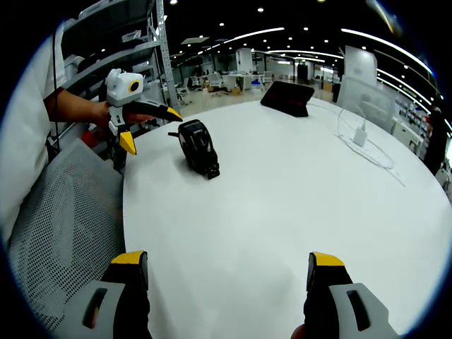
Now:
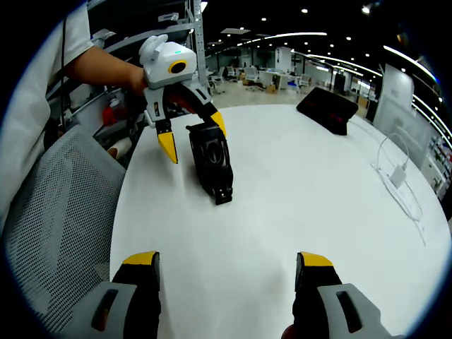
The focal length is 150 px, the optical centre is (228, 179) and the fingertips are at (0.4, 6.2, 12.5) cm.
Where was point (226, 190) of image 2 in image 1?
[214, 167]
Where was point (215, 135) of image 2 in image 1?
[199, 127]
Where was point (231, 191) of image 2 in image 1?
[218, 166]
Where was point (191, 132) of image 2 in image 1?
[181, 129]
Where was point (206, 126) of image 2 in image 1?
[191, 123]
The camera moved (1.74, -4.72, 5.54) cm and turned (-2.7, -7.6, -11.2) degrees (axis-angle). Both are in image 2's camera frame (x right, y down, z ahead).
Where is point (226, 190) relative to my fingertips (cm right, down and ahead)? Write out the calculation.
Match in image 1: (214, 167)
Lens distortion: small
With the camera's turn undone = (214, 167) rotated by (2.7, 7.6, 11.2) degrees = (237, 159)
Parallax in y = 159 - 190 = -31 px
Pixels from centre = 159 - 179 = -20 px
Depth = (focal length · move down - pixels from centre · move ahead) / parallax = (150 · (-4.72) - (-20) · 5.54) / (-31) = (-708 - (-110.8)) / (-31) = -597.2 / (-31) = 19.3 cm
Right of the camera = (x - centre x) · depth / focal length = (226 - 228) · 19.3 / 150 = -0.3 cm
Down from the camera = (y - centre y) · depth / focal length = (190 - 179) · 19.3 / 150 = 1.4 cm
Offset = (right, down, depth) - fingertips = (-0.3, 1.4, 19.3) - (0.4, 6.2, 12.5) = (-0.7, -4.8, 6.8) cm
Is that point where the fingertips would close? no
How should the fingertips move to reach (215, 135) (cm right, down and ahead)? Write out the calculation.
Match in image 1: (199, 127)
Lens distortion: too large to triangulate
Depth ≈ 18.5 cm
Right of the camera ≈ -1.7 cm
Down from the camera ≈ -5.6 cm
Offset = (right, down, depth) - fingertips = (-1.7, -5.6, 18.5) - (0.4, 6.2, 12.5) = (-2.1, -11.8, 6.0) cm
Is that point where the fingertips would close? no
